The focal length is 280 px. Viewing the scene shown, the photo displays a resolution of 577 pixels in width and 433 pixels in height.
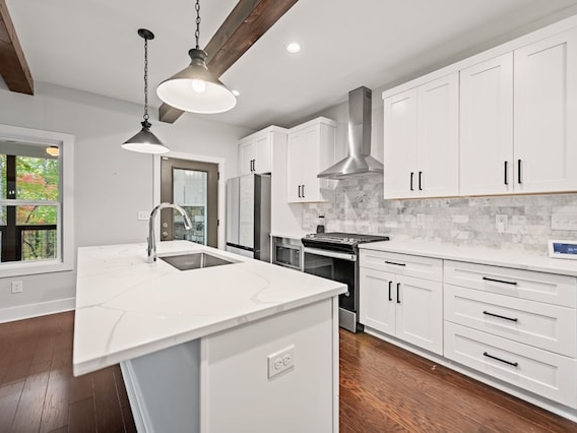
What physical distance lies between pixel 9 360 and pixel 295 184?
3.42 meters

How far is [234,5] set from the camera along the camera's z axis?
200cm

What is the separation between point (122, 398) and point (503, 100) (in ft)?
11.3

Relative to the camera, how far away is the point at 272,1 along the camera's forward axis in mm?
1683

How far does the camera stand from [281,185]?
4.12 m

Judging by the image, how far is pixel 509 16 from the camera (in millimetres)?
2150

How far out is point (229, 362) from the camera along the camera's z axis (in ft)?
2.94

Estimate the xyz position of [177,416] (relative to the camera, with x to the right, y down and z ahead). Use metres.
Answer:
(-0.41, 0.74, 1.03)

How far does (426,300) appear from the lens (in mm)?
2302

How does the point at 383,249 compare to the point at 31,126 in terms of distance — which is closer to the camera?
the point at 383,249

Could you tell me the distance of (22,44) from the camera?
2.42m

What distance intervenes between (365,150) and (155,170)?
2.81m

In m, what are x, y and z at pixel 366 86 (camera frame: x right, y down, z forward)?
(0.91, -1.53, 3.30)

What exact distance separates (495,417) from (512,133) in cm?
190

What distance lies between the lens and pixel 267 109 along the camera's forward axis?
13.1 ft

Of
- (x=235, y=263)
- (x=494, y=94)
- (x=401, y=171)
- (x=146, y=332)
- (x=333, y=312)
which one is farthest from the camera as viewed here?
(x=401, y=171)

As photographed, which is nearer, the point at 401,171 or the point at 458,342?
the point at 458,342

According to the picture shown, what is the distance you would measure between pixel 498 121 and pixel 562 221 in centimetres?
87

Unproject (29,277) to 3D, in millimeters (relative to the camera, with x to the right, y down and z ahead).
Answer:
(-2950, 700, 3103)

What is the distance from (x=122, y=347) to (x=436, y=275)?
2.22 meters

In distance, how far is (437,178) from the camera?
253 centimetres

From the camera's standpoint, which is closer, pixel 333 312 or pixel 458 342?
pixel 333 312

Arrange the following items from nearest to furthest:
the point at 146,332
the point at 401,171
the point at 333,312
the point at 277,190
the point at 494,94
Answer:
the point at 146,332
the point at 333,312
the point at 494,94
the point at 401,171
the point at 277,190
